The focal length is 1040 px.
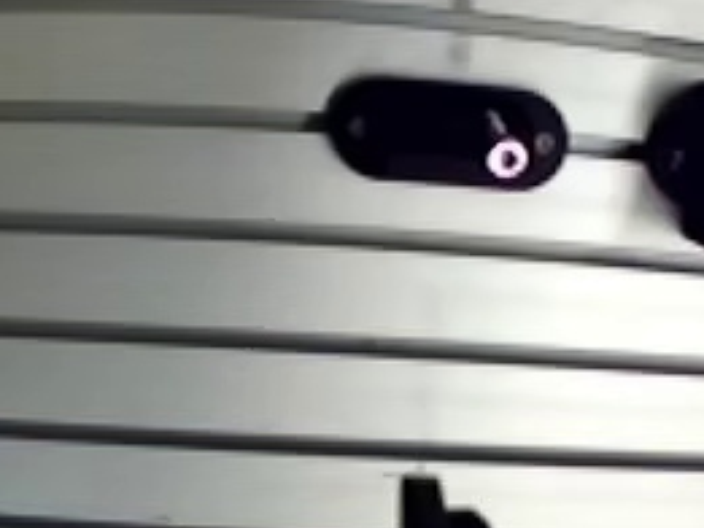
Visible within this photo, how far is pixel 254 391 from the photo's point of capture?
0.47 m

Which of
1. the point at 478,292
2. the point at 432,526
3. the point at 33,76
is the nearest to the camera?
the point at 432,526

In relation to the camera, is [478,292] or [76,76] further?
[478,292]

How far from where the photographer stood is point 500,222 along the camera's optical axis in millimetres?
466

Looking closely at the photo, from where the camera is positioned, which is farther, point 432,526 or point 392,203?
point 392,203

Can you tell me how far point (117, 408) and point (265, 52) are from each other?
0.18m

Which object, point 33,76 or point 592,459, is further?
point 592,459

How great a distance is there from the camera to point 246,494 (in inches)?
19.02

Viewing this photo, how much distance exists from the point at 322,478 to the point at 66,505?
126 mm

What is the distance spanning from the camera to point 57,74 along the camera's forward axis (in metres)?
0.44

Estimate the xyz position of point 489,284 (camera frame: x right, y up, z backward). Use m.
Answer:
(0.063, -0.009, -0.471)

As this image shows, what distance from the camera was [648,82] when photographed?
45.8 cm

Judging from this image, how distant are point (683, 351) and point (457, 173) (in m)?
0.15

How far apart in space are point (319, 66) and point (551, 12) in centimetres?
10.6

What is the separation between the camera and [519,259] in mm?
470

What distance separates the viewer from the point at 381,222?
1.519 ft

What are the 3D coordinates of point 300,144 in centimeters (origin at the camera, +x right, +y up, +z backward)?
(-2.2, 5.3, -45.4)

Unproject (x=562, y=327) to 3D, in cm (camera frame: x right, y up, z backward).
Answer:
(9.8, -2.9, -47.7)

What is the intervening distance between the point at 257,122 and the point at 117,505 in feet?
0.64

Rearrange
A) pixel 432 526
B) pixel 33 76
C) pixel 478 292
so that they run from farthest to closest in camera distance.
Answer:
pixel 478 292 → pixel 33 76 → pixel 432 526

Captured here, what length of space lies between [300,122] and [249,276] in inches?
2.85

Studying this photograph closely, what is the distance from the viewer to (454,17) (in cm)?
45.2

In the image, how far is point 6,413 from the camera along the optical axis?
0.47 m
